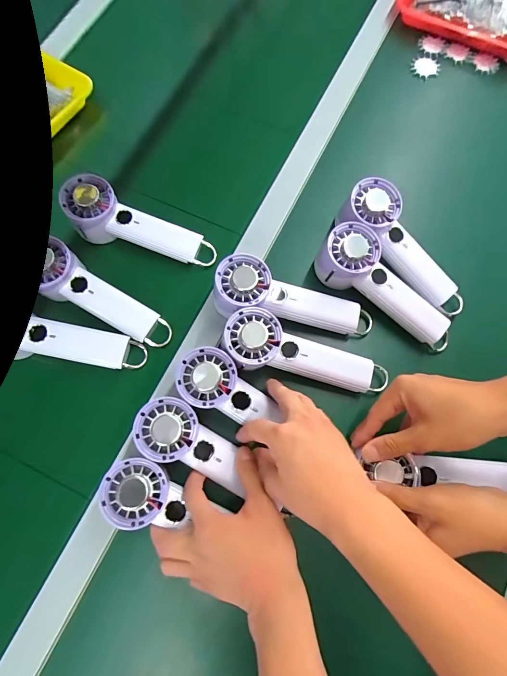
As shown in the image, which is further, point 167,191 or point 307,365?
point 167,191

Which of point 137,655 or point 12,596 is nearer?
point 137,655

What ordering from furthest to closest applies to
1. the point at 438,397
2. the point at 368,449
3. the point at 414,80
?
the point at 414,80 → the point at 368,449 → the point at 438,397

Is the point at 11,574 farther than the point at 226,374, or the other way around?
the point at 11,574

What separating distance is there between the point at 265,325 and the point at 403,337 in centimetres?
18.5

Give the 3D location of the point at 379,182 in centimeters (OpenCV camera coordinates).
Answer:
(15.3, -18.9, 43.3)

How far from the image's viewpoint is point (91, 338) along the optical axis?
42.6 centimetres

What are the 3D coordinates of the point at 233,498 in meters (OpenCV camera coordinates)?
(-0.021, 0.172, 0.380)

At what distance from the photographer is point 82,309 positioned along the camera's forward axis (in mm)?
438

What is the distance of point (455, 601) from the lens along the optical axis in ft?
0.707

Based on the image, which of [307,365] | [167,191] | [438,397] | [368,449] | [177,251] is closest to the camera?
[438,397]

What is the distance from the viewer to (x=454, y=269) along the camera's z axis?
0.759 metres

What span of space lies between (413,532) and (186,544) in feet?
0.662

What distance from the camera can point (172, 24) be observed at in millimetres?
1304

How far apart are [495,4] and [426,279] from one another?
481mm

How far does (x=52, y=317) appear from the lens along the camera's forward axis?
0.428m

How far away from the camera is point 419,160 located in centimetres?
64.4

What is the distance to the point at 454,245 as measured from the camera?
2.403 ft

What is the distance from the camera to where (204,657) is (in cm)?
36.9

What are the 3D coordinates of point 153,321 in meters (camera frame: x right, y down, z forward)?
(-0.123, -0.020, 0.438)

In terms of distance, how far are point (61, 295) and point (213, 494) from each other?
295 mm

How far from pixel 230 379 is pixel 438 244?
599 mm

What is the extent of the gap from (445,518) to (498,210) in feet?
2.004
